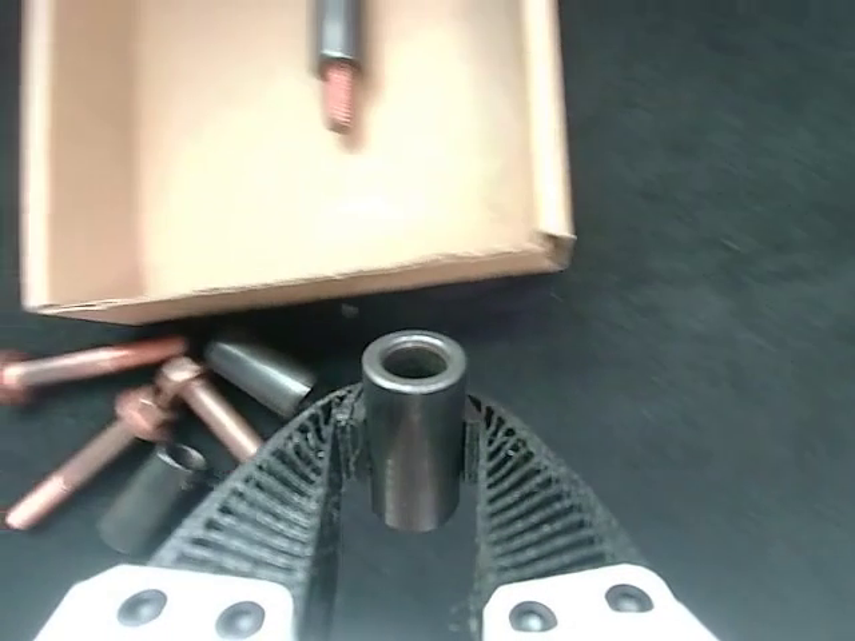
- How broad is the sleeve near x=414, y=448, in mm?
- Around 19 millimetres, I'd say.
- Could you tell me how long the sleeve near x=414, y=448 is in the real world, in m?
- I'd put the sleeve near x=414, y=448 at 0.042 metres.
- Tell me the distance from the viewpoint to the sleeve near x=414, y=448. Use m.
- Roughly 0.112 metres from the viewpoint.
